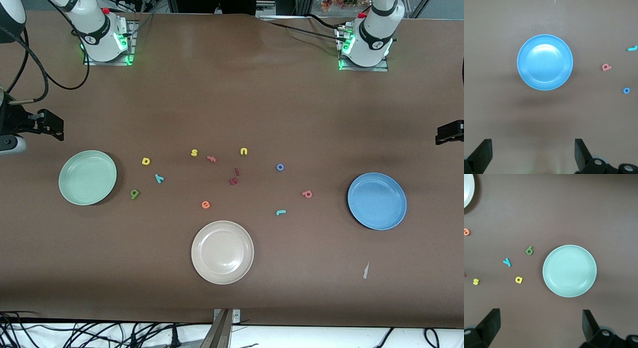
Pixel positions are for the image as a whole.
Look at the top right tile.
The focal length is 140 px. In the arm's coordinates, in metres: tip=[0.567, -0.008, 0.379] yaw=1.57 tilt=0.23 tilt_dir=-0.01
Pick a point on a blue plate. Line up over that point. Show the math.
Blue plate: pixel (545, 62)
Where the gripper would land: (539, 73)
Offset right in the image ≈ 0.020 m
Offset up in the image ≈ 0.043 m
Image right, in the arm's axes = (cos(yaw), sin(yaw)) = (cos(1.57), sin(1.57)) = (0.001, 1.000)
Image up, in the arm's axes = (-sin(yaw), cos(yaw)) = (-1.000, 0.001)
Move = offset right * image right + offset up * image up = 0.020 * (0.001, 1.000) + 0.043 * (-1.000, 0.001) = (-0.043, 0.020) m
New position = tip + move = (0.567, -0.008) + (-0.043, 0.020) = (0.524, 0.012) m
Distance to move = sqrt((-0.043)^2 + 0.020^2) = 0.047 m
Lined up already (within 0.02 m)? 0.047 >= 0.02, so no
